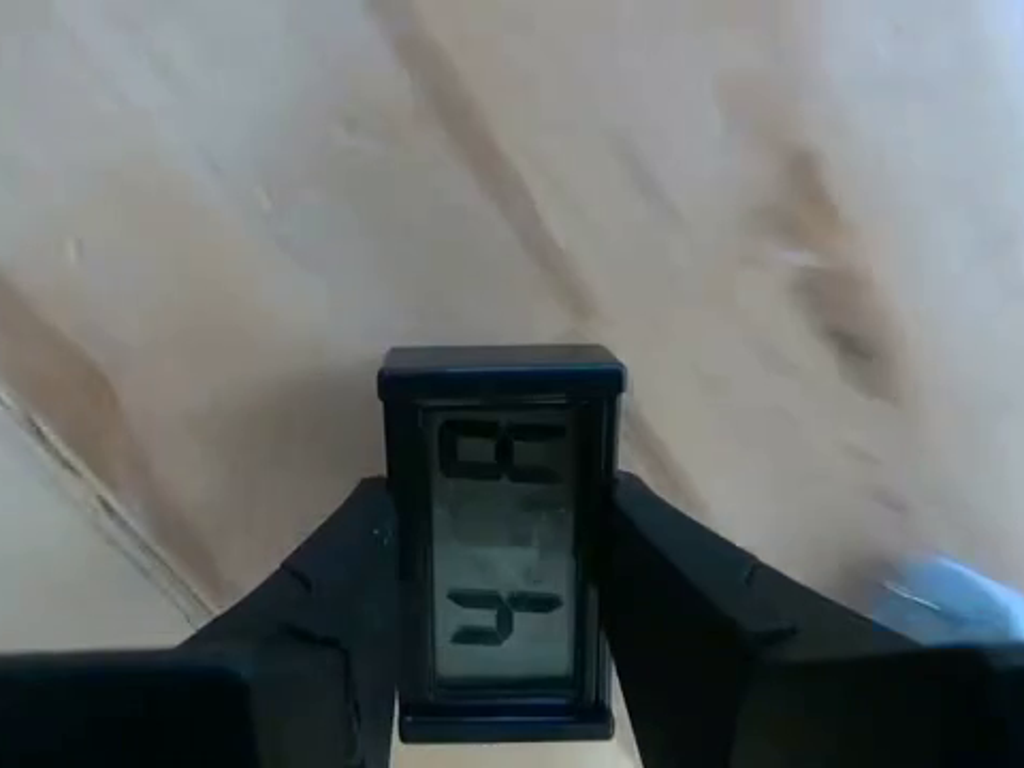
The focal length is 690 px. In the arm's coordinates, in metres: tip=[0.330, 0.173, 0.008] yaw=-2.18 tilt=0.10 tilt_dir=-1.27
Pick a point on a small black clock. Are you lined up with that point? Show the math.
Small black clock: at (504, 540)
Where the gripper would land: (507, 504)
Gap right in the image: about -0.002 m
Gap up in the image: about -0.001 m
Image right, in the arm's axes = (cos(yaw), sin(yaw)) = (cos(-2.18), sin(-2.18)) = (-0.572, -0.820)
Image up, in the arm's axes = (-sin(yaw), cos(yaw)) = (0.820, -0.572)
Move = gap right * image right + gap up * image up = -0.002 * (-0.572, -0.820) + (-0.001) * (0.820, -0.572) = (0.000, 0.002) m
Goal = tip + move = (0.330, 0.173) + (0.000, 0.002) = (0.330, 0.175) m
Distance to move = sqrt(0.000^2 + 0.002^2) = 0.002 m
Lined up (within 0.02 m)? 0.002 < 0.02, so yes
